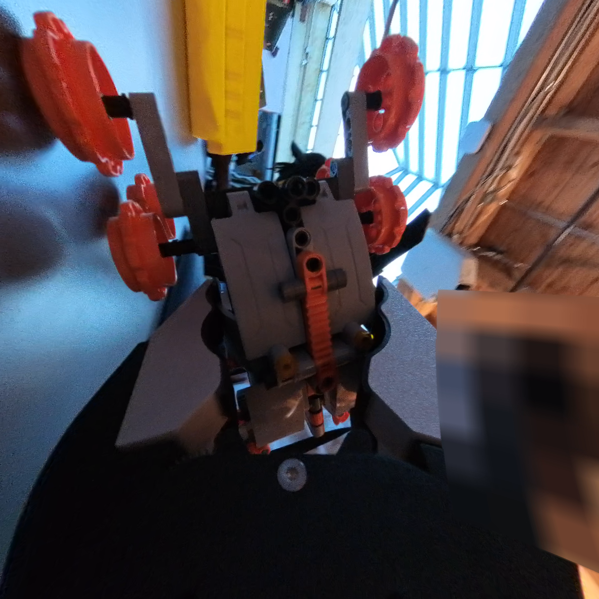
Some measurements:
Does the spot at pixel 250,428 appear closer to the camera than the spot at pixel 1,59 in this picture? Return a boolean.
False
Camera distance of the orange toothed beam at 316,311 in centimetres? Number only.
9.5
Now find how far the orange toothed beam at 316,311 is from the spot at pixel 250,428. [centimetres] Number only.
5.7
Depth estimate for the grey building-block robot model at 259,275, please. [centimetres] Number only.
9.3
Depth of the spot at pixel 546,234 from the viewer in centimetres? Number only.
222.9
